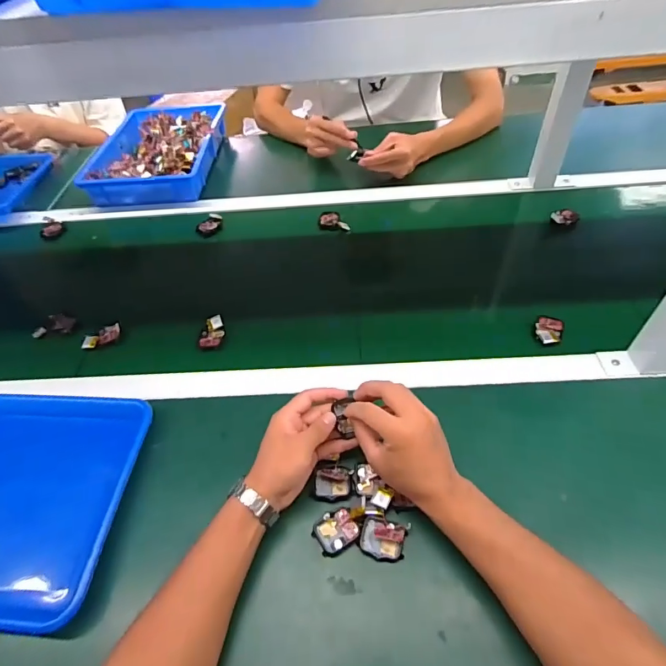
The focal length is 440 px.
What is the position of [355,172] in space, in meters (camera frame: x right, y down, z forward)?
(0.048, -0.343, 0.931)

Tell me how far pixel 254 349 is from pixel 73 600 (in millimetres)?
350

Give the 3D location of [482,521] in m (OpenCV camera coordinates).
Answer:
(0.134, 0.170, 0.392)

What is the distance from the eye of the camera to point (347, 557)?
44.3cm

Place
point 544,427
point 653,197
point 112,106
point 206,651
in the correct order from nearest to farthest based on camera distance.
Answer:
1. point 206,651
2. point 544,427
3. point 653,197
4. point 112,106

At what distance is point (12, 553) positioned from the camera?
0.501 meters

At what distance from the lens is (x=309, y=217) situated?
855mm

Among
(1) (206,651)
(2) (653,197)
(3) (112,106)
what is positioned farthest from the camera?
(3) (112,106)

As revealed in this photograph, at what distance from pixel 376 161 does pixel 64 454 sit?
28.48 inches

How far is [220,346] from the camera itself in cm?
63.7

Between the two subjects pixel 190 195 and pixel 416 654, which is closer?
pixel 416 654

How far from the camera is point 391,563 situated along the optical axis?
437mm

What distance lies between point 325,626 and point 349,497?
120 mm

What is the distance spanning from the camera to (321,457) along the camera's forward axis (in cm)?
48.9

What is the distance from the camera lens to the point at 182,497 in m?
0.538

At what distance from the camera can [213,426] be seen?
1.893ft

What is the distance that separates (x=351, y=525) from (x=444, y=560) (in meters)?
0.098

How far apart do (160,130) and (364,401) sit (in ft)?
2.726

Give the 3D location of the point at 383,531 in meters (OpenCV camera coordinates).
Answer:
(0.052, 0.203, 0.445)

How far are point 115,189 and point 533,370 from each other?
0.823m

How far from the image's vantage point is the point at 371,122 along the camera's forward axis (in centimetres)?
109.0

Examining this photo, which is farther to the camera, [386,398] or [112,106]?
[112,106]

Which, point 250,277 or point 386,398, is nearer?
point 386,398
